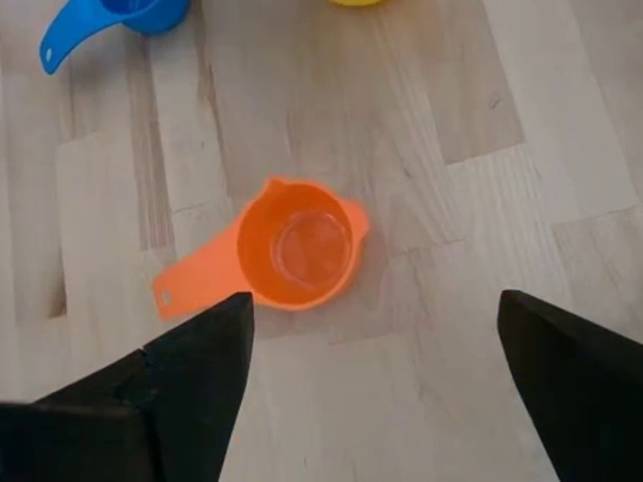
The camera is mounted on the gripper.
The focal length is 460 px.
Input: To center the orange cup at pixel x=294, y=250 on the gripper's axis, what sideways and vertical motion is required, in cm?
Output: left by 3.5 centimeters, down by 5.7 centimeters
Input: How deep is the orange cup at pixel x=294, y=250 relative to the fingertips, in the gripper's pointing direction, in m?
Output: about 0.170 meters
